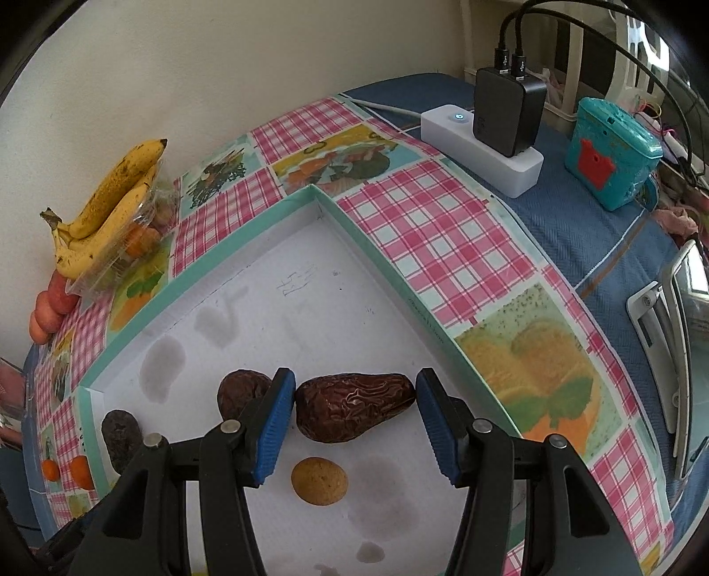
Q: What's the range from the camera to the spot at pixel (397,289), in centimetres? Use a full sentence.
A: From the viewpoint of this photo, the spot at pixel (397,289) is 13.4 cm away.
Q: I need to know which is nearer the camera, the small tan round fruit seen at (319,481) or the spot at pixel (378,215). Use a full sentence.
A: Looking at the small tan round fruit seen at (319,481) and the spot at pixel (378,215), what sits nearer the lens is the small tan round fruit seen at (319,481).
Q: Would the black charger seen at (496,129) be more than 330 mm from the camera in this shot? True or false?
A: false
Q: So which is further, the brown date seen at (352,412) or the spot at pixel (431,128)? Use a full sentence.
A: Measured from the camera, the farther of the brown date seen at (352,412) and the spot at pixel (431,128) is the spot at pixel (431,128).
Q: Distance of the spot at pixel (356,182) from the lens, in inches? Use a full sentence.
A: The distance from the camera to the spot at pixel (356,182) is 7.6 in.
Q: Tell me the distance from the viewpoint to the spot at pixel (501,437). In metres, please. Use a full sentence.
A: Seen from the camera, the spot at pixel (501,437) lies at a depth of 0.065 m.
